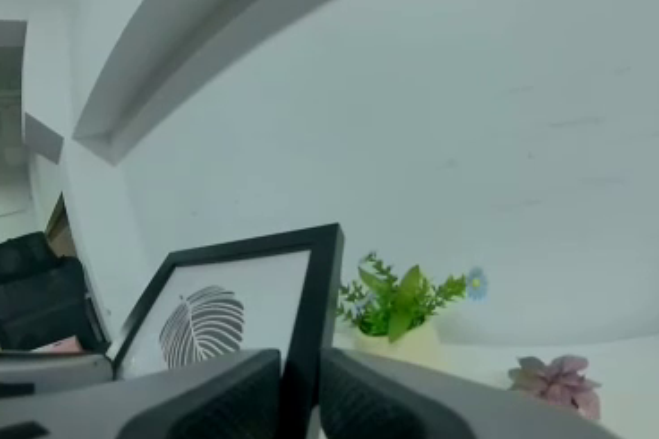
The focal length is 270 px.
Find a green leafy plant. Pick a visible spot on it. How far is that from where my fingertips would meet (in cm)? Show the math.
Where the fingertips would meet: at (280, 341), depth ≈ 10.7 cm
Green leafy plant: at (380, 303), depth ≈ 34.3 cm
Ahead = object depth - fingertip depth = 34.3 - 10.7 = 23.6 cm
Right of the fingertips ≈ 11.8 cm
Down from the fingertips ≈ 6.6 cm
Straight-line distance = sqrt(ahead^2 + right^2 + down^2) = sqrt(23.6^2 + 11.8^2 + 6.6^2) = 27.2 cm
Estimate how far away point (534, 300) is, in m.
0.30
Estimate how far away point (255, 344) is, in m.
0.13
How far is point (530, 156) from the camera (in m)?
0.27
